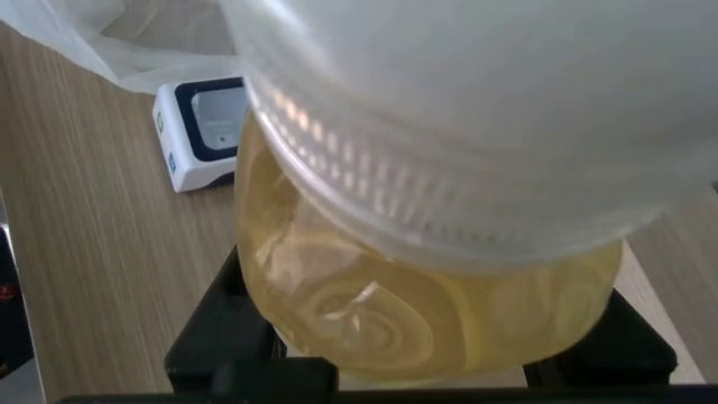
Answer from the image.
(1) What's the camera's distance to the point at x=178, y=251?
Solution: About 12.3 inches from the camera.
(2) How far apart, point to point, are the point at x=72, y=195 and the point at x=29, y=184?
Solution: Straight line: 1.1 inches.
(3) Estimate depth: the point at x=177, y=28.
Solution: Looks like 15.5 inches.
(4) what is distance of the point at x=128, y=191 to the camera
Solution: The camera is 12.2 inches from the point at x=128, y=191.
